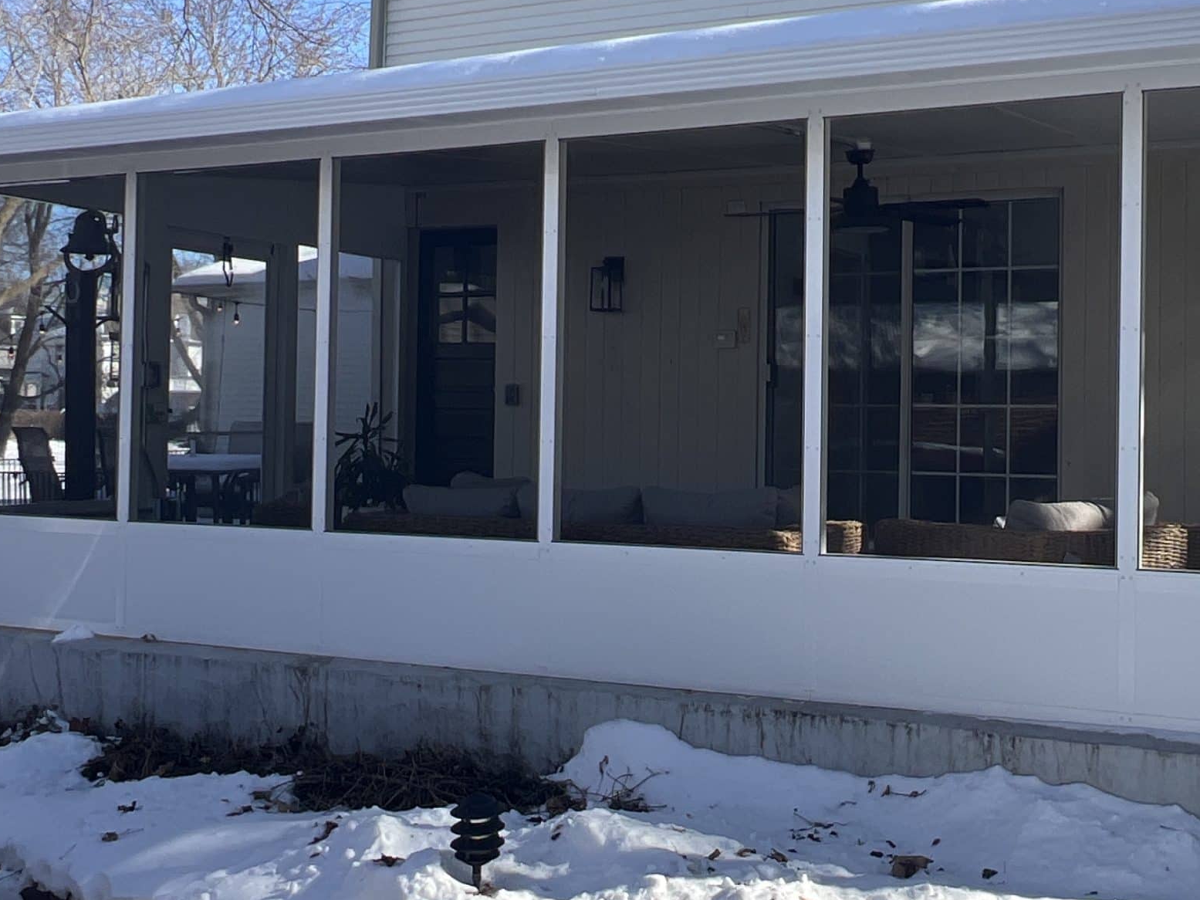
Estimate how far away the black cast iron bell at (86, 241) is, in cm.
760.5
